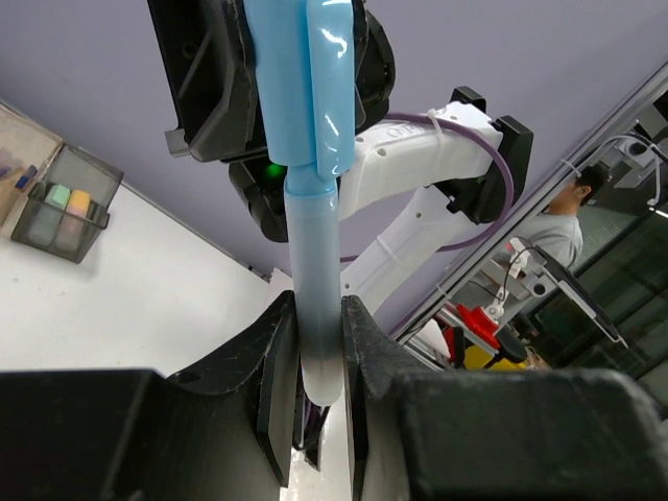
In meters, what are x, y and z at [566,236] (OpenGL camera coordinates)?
(0.853, 0.074, -1.509)

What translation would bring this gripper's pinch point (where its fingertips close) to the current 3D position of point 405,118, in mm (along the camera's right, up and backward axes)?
(64, 133, -197)

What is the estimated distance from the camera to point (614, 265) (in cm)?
437.5

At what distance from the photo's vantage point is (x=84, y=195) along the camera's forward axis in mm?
556

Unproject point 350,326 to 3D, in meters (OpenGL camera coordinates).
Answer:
(0.003, -0.018, -0.107)

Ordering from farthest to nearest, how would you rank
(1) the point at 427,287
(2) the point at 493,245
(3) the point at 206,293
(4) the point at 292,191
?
(1) the point at 427,287
(2) the point at 493,245
(3) the point at 206,293
(4) the point at 292,191

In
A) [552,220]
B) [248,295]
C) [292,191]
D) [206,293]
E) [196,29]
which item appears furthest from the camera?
[552,220]

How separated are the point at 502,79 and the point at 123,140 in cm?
65.8

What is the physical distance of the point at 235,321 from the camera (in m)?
0.609

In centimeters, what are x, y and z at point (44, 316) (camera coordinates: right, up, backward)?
(-29.1, -6.0, -40.1)

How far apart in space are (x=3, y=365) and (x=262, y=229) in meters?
0.260

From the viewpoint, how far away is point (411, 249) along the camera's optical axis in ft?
1.502

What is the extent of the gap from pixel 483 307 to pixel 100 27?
142.6 cm

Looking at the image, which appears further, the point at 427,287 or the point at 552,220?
the point at 552,220

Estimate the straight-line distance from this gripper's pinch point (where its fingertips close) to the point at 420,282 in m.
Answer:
0.727

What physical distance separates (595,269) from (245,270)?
4.782 meters

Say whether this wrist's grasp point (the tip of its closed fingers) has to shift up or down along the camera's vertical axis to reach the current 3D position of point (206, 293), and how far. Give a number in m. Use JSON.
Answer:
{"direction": "down", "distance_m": 0.040}

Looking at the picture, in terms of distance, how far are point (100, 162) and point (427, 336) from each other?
89.5cm

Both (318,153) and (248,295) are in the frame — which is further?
(248,295)

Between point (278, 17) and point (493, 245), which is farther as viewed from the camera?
point (493, 245)

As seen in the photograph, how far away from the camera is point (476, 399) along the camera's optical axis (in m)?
0.033

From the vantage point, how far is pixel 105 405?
3.2cm

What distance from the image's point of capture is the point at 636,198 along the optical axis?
65.0 cm

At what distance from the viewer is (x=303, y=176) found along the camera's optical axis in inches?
4.04

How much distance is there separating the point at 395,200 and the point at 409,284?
18.5cm

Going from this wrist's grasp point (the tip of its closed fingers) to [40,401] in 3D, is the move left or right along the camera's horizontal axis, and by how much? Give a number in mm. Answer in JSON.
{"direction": "left", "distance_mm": 18}

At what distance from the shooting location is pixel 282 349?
91mm
